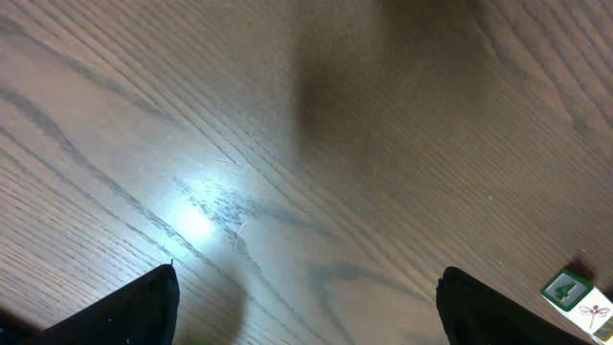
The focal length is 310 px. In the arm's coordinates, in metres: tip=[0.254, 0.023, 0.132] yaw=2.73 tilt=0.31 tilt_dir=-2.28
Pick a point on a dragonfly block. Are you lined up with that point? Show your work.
Dragonfly block: pixel (578, 300)
Spot straight below the gripper: (290, 187)
Gap right in the image: about 0.222 m
Gap up in the image: about -0.086 m
Image right, in the arm's axes = (cos(yaw), sin(yaw)) = (cos(2.73), sin(2.73)) = (-0.916, 0.400)
Image up, in the arm's axes = (-sin(yaw), cos(yaw)) = (-0.400, -0.916)
Move = gap right * image right + gap up * image up = 0.222 * (-0.916, 0.400) + (-0.086) * (-0.400, -0.916) = (-0.169, 0.168) m
Goal = tip + move = (0.254, 0.023) + (-0.169, 0.168) = (0.085, 0.191) m
Length of the move = sqrt((-0.169)^2 + 0.168^2) = 0.238 m
Lined up (within 0.02 m)? 0.238 >= 0.02, so no
